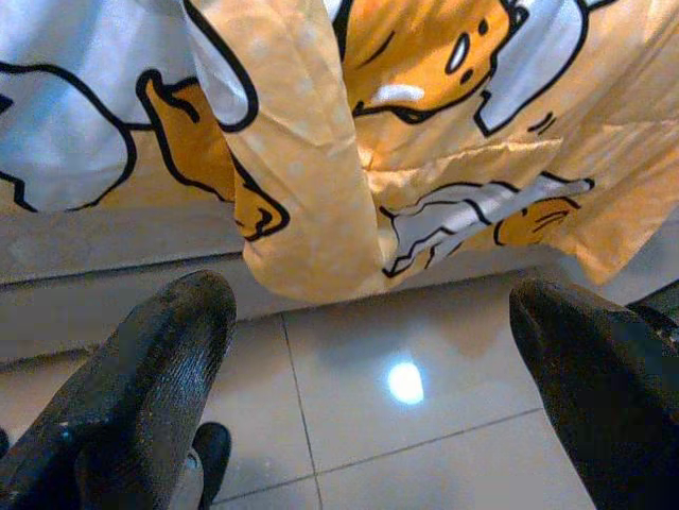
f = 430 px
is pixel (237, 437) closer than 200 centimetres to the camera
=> yep
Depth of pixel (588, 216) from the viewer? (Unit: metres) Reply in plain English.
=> The z-distance from the camera to pixel (588, 216) is 0.563 metres.
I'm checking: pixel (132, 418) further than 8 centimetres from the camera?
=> nope
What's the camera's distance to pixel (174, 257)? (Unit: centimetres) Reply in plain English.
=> In this image, the depth of pixel (174, 257) is roughly 46.5 centimetres.
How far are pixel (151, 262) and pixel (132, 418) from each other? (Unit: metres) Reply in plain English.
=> The real-world distance between pixel (151, 262) and pixel (132, 418) is approximately 0.442 metres.
